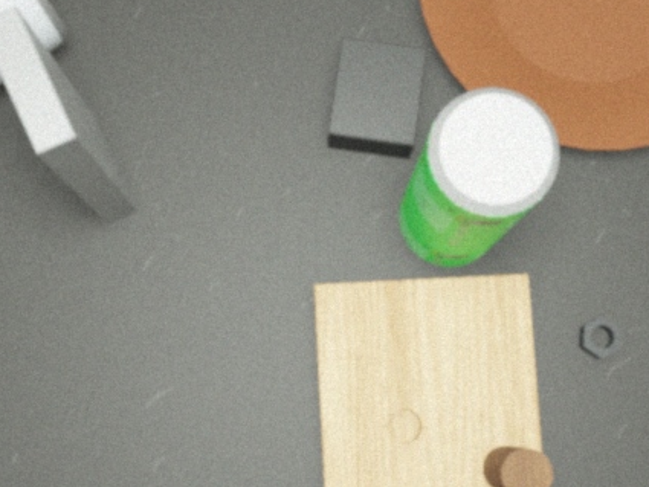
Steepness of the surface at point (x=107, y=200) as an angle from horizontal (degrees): 90
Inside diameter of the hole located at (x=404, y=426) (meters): 0.018
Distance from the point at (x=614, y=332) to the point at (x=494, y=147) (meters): 0.163
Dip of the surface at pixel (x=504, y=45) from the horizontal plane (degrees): 21
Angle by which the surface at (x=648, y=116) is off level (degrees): 20
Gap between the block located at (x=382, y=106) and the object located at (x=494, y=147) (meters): 0.012
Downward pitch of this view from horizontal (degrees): 79
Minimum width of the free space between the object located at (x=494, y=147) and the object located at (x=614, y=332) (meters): 0.064
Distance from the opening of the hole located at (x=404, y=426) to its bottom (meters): 0.011
